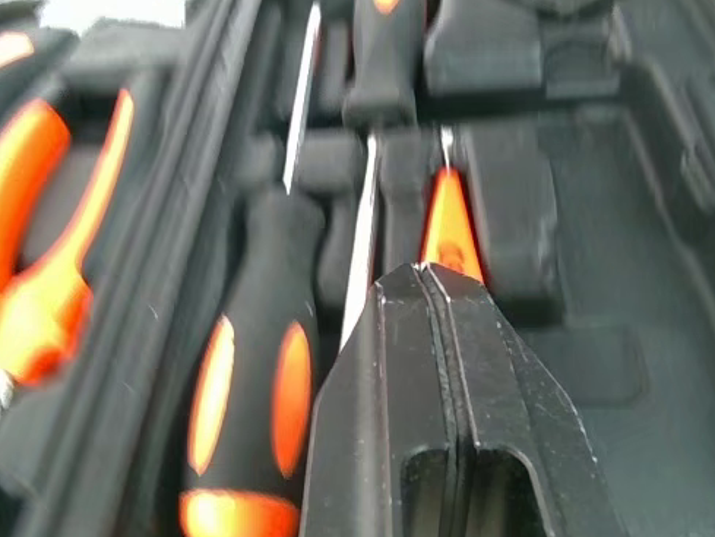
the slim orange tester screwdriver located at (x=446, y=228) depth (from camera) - 13.7 centimetres
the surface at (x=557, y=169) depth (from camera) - 15.8 centimetres
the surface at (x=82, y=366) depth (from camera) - 13.1 centimetres
